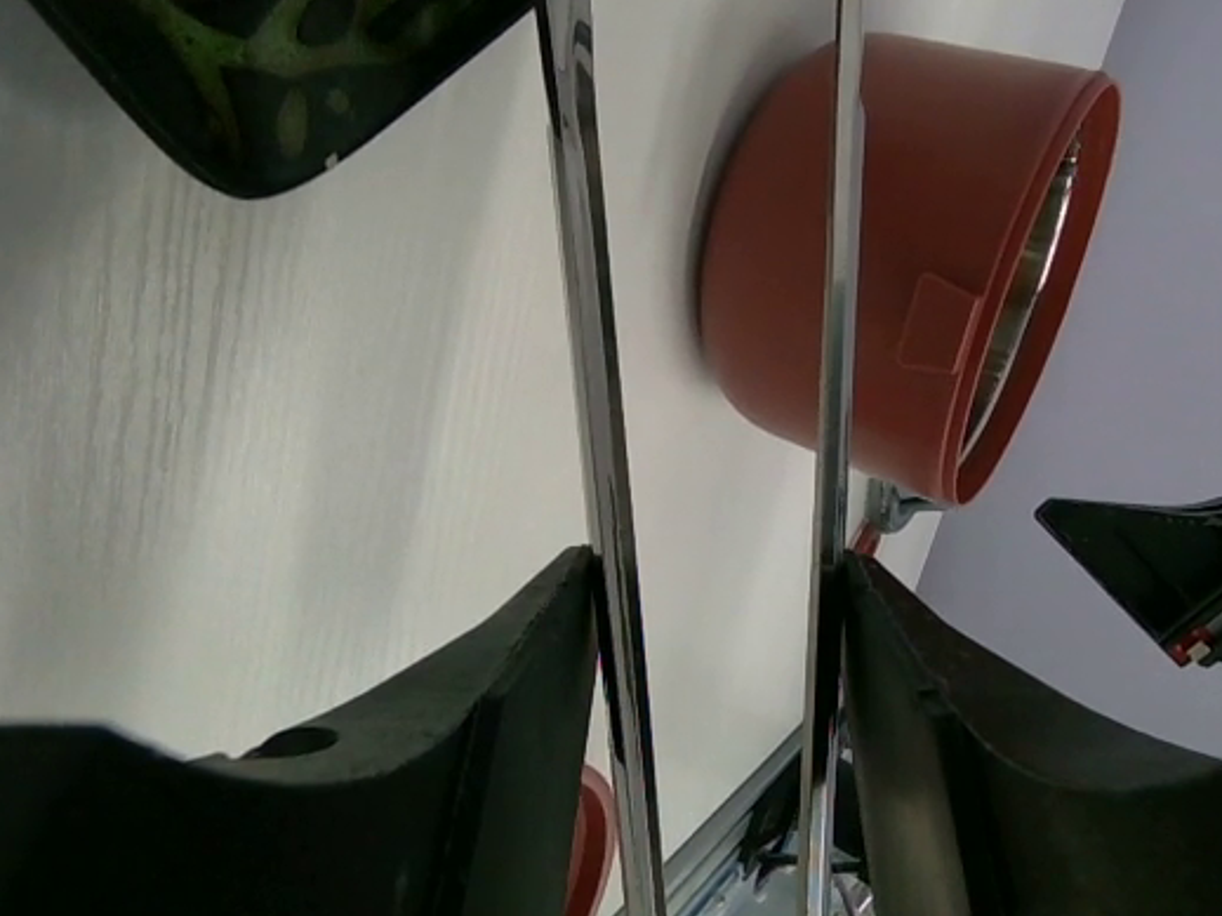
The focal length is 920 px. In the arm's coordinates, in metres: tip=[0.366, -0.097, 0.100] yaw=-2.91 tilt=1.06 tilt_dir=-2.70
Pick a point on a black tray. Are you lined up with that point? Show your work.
Black tray: at (267, 17)
Spot straight below the gripper: (335, 397)
Gap right in the picture ≈ -0.005 m
Gap up in the picture ≈ 0.075 m
Picture right, in the arm's axes = (cos(yaw), sin(yaw)) = (cos(-2.91), sin(-2.91)) = (-0.973, -0.230)
Picture up, in the arm's axes = (-sin(yaw), cos(yaw)) = (0.230, -0.973)
Move = gap right × picture right + gap up × picture up = -0.005 × (-0.973, -0.230) + 0.075 × (0.230, -0.973) = (0.022, -0.072) m
Target = tip + move = (0.366, -0.097) + (0.022, -0.072) = (0.388, -0.169) m
Length of the move = √(0.022² + (-0.072)²) = 0.075 m
Lined up (within 0.02 m)? 0.075 ≥ 0.02, so no
